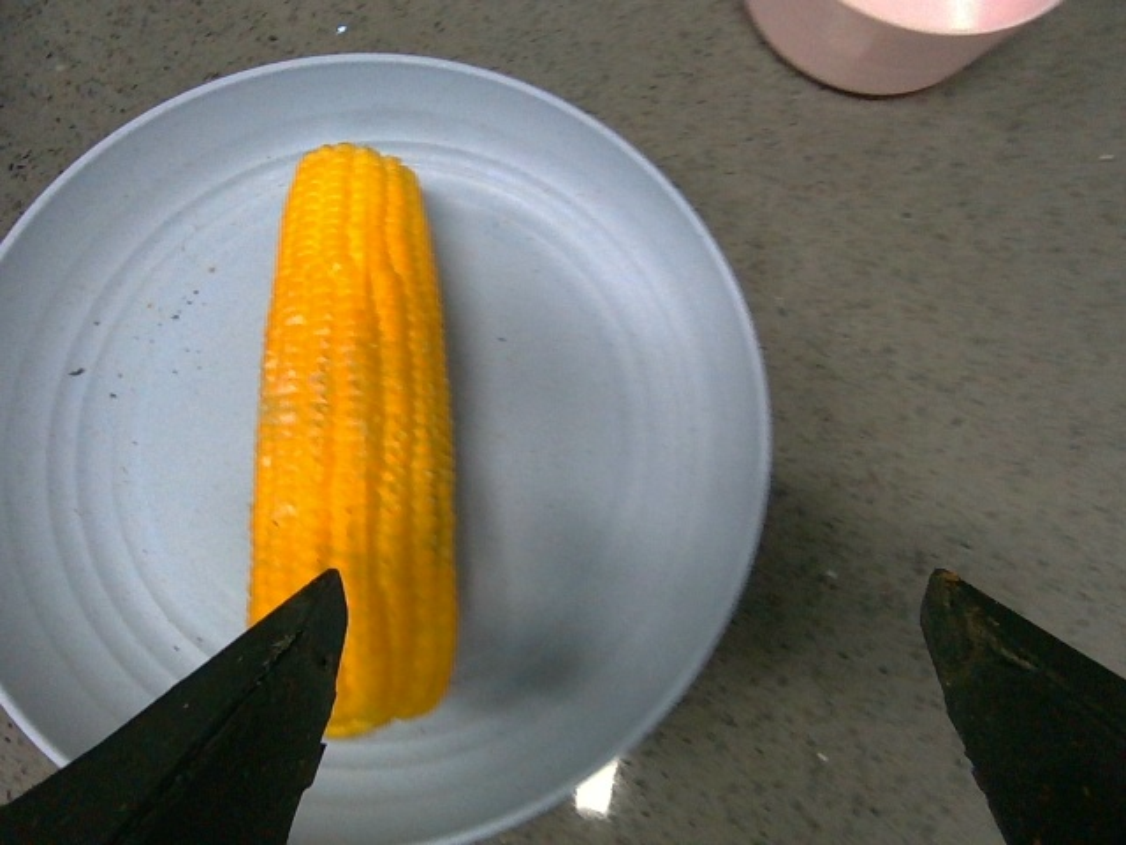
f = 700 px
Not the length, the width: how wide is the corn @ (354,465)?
1.8 inches
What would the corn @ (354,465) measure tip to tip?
5.9 inches
